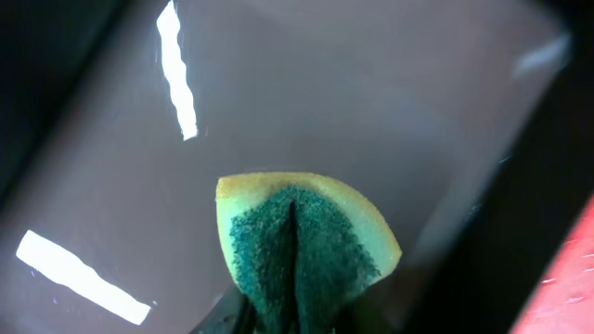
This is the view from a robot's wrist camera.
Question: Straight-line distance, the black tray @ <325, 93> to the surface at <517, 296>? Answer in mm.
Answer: About 104 mm apart.

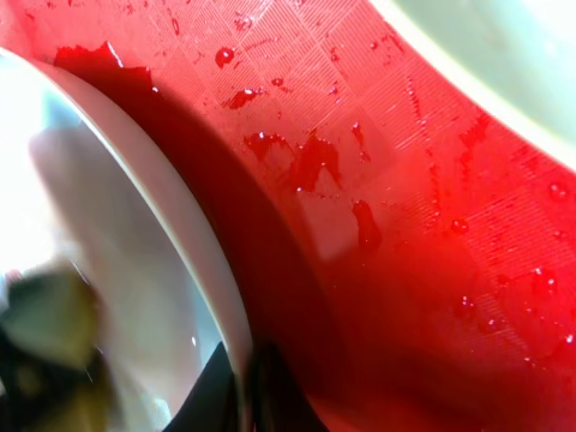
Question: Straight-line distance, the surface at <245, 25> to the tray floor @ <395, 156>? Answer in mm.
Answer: About 39 mm apart.

